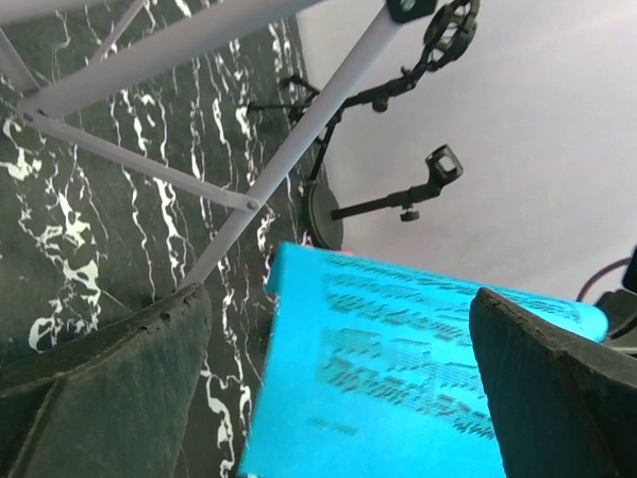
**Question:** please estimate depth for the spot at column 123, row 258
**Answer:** about 14.7 inches

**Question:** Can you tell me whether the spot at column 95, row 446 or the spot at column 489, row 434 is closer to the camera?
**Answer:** the spot at column 95, row 446

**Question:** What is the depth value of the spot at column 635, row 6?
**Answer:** about 25.2 inches

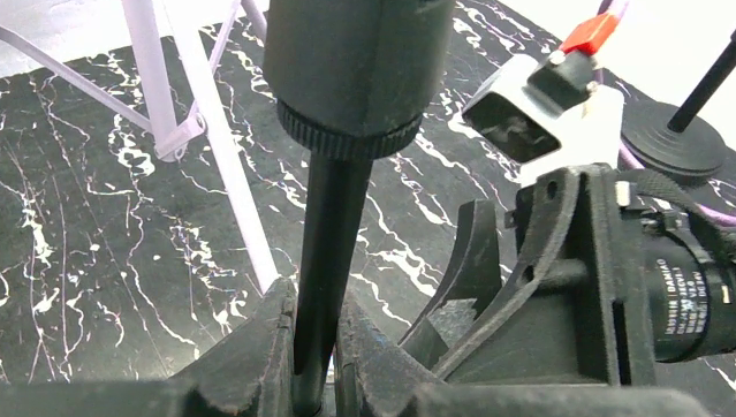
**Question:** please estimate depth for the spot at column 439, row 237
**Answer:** about 16.5 inches

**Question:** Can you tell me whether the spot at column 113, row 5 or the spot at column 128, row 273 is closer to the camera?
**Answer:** the spot at column 128, row 273

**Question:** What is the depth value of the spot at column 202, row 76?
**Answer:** about 10.3 inches

